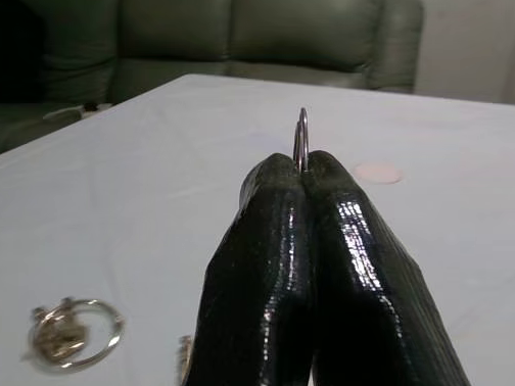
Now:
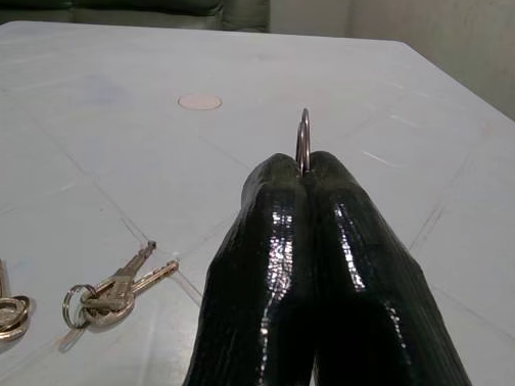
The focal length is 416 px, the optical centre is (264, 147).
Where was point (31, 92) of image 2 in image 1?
[210, 147]
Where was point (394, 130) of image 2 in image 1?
out of view
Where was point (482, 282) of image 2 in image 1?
out of view
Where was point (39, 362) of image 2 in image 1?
out of view
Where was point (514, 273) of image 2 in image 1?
out of view
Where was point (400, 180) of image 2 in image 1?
out of view
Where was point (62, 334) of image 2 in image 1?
out of view
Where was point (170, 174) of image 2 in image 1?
hidden
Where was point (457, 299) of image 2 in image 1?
out of view
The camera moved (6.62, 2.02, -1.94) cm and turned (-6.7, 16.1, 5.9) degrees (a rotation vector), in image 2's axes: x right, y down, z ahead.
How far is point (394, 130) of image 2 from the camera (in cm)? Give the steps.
Match in image 1: out of view, so can't triangulate
Depth by eye ~ 44.3 cm
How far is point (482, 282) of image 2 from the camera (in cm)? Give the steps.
Match in image 1: out of view, so can't triangulate
Depth by eye ~ 24.8 cm
